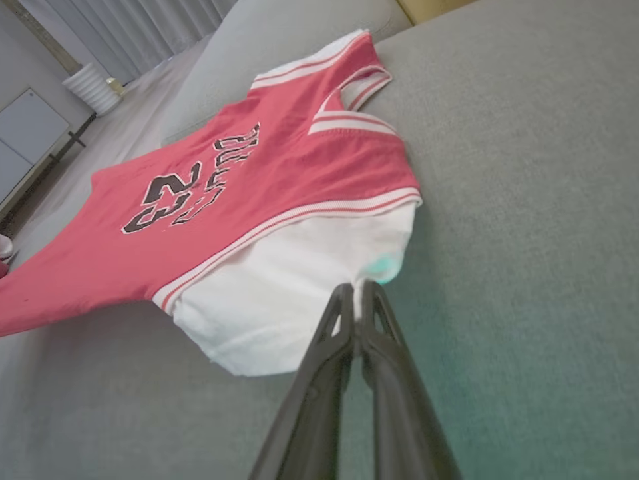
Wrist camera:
The segment joining the surface at (193, 41) and the surface at (555, 139) has a length of 166.0 inches.
The camera sees the surface at (193, 41) at a depth of 143.0 inches.
The range from the camera to the surface at (555, 139) is 7.5 inches.
Given the surface at (25, 335) and the surface at (512, 156), the farther one from the lens is the surface at (25, 335).
